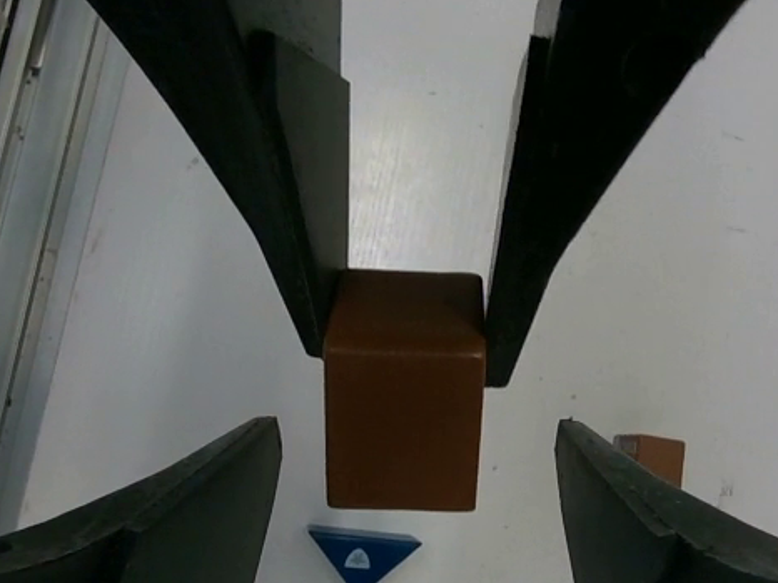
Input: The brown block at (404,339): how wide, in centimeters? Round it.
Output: 3 cm
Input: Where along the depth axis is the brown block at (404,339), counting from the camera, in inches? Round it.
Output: 5 in
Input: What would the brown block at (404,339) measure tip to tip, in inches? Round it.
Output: 2 in
